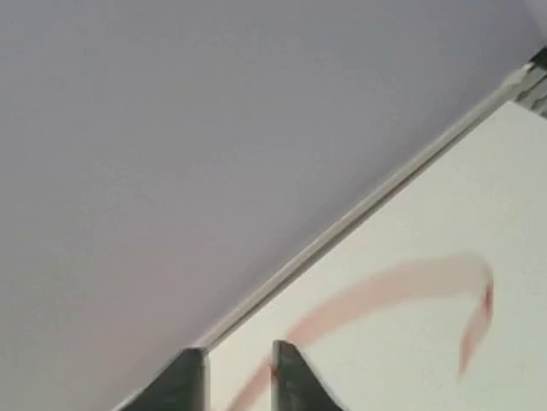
The estimated depth of the spot at (264, 391) from the camera is 650mm.
The z-distance from the camera to the spot at (25, 132) is 668mm.
As the crow flies, the spot at (264, 391) to the spot at (168, 113) is 290mm.
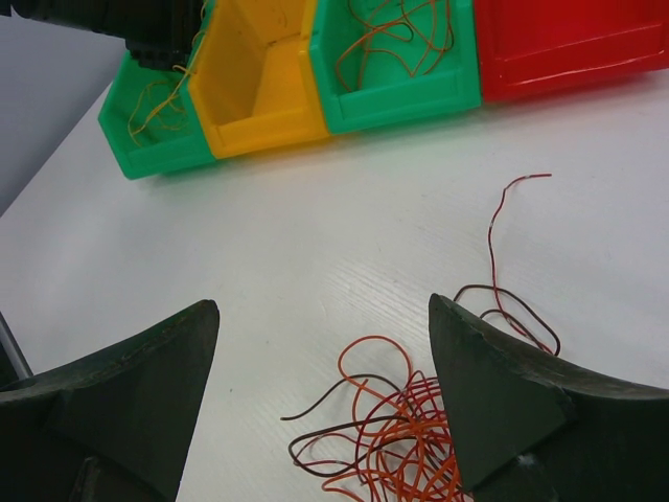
The estimated depth of the spot at (281, 420) from the camera is 288mm.
The z-distance from the camera to the spot at (491, 207) is 289mm.
As the crow flies, the spot at (465, 273) to the spot at (82, 161) is 526mm.
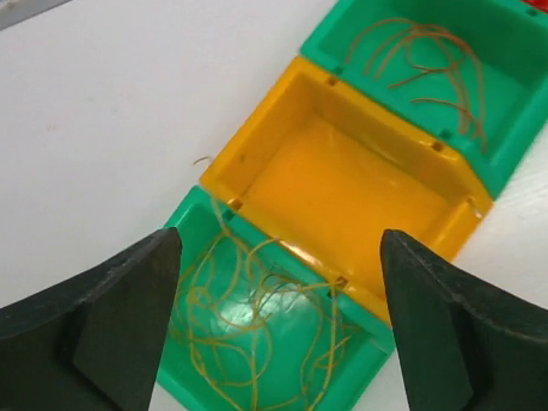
The estimated depth of the spot at (248, 0) from the camera is 444mm.
The z-distance from the camera to the spot at (84, 257) is 425mm.
As the crow flies, the spot at (478, 176) to the spot at (248, 0) is 274mm.
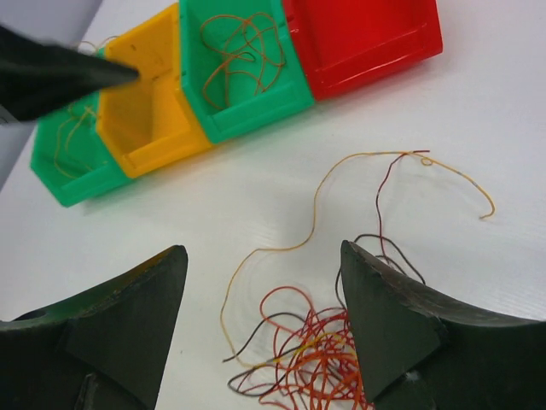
The estimated depth of the spot at (461, 329) from the camera is 54mm.
The z-distance from the camera to the spot at (97, 198) is 469mm.
As the crow flies, the spot at (398, 267) to the spot at (461, 329) is 233mm.
